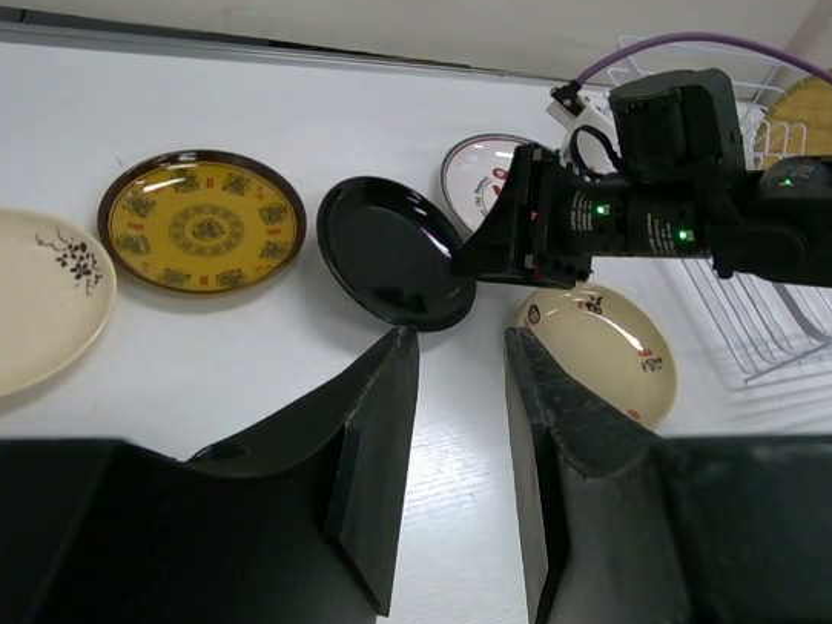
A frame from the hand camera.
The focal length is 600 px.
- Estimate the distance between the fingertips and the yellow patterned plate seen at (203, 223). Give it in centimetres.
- Around 39.5 centimetres to the yellow patterned plate seen at (203, 223).
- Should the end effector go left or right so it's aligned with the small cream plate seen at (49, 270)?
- Left, no doubt.
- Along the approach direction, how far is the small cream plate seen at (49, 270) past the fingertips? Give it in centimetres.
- Something like 17.8 centimetres.
